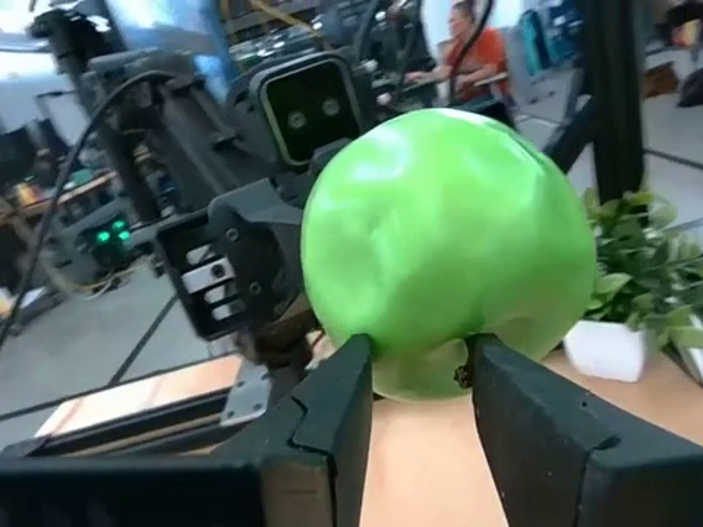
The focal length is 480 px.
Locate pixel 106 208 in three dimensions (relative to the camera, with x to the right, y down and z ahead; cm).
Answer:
(-217.2, -48.6, 432.8)

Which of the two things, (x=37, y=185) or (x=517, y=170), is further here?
(x=37, y=185)

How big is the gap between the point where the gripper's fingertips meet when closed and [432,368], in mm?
5

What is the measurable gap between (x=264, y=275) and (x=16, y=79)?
5.551 meters

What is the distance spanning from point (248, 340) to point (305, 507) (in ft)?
1.460

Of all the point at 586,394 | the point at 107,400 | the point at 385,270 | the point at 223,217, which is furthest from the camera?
the point at 107,400

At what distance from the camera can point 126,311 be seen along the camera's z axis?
3.392 metres

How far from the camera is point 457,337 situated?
0.339ft

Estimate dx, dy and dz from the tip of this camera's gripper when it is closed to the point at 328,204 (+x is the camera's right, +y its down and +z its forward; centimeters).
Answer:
(-2.1, -3.4, 0.0)

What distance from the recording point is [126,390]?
65.9 centimetres

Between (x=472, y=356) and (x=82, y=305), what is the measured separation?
14.047 ft

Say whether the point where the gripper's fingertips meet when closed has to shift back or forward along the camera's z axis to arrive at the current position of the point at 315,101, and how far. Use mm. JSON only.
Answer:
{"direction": "forward", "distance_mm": 121}

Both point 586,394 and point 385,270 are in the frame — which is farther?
point 385,270

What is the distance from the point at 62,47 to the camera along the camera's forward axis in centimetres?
84.5

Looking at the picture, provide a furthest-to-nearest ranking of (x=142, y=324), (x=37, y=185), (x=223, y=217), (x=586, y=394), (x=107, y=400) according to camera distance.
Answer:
1. (x=37, y=185)
2. (x=142, y=324)
3. (x=107, y=400)
4. (x=223, y=217)
5. (x=586, y=394)

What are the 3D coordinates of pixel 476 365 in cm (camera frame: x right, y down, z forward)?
(2.6, 2.1, 9.7)

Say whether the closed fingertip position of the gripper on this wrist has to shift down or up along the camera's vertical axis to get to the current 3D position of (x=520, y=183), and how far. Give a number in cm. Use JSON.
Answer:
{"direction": "up", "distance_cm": 3.7}

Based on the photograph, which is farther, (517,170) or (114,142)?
(114,142)

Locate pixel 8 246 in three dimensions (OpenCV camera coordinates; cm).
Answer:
(-274.8, -13.3, 393.1)

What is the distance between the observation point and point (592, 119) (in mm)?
378

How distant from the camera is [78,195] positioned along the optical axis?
14.102 feet

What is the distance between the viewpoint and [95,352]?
2899 mm

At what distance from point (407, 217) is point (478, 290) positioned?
0.069 ft

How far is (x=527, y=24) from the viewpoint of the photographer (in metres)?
4.419

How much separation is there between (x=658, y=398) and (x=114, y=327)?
3.338 m

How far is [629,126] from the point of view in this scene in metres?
0.373

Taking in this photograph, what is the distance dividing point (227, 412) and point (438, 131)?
0.467m
